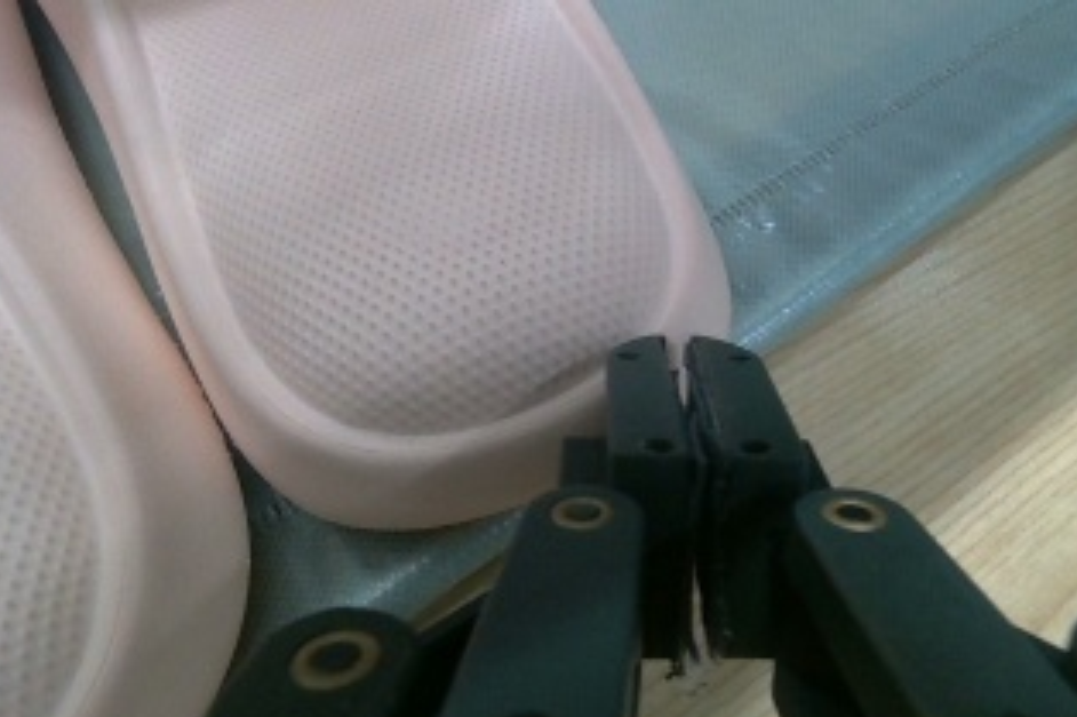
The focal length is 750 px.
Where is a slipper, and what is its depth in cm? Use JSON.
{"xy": [423, 221], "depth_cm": 11.3}
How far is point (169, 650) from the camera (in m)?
0.094
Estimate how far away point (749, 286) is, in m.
0.148
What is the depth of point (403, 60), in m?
0.128
